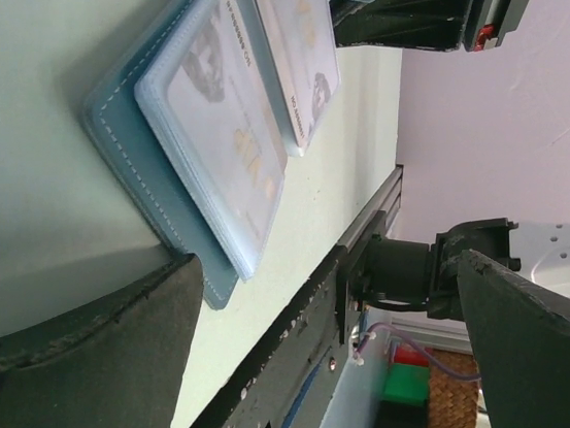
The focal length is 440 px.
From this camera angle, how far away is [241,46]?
15.7cm

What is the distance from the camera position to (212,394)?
18.9cm

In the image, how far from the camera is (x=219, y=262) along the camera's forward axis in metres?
0.170

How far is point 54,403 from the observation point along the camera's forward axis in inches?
2.98

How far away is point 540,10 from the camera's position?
1.928 feet

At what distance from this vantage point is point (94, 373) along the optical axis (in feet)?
0.287

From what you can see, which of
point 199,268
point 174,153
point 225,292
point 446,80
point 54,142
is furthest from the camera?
point 446,80

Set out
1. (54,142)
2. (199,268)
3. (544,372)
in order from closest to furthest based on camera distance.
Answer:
(544,372), (54,142), (199,268)

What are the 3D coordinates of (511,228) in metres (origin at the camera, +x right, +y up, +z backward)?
(0.210, -0.013, -0.388)

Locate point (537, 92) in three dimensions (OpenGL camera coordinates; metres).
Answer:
(0.377, 0.182, -0.620)

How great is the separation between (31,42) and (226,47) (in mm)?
64

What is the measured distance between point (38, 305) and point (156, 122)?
52 mm

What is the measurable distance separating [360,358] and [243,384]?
288 mm

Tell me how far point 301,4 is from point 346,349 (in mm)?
314

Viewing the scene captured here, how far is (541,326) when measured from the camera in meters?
0.084

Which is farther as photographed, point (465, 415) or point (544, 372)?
point (465, 415)

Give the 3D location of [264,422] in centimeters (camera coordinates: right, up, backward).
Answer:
(-1.0, -11.3, -24.3)

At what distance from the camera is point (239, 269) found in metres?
0.174

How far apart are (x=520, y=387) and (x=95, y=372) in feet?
0.293

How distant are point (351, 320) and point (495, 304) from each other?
29.6 cm

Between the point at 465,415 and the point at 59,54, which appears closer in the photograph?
the point at 59,54

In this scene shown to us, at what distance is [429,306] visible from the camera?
16.00 inches

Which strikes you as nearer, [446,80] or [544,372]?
[544,372]
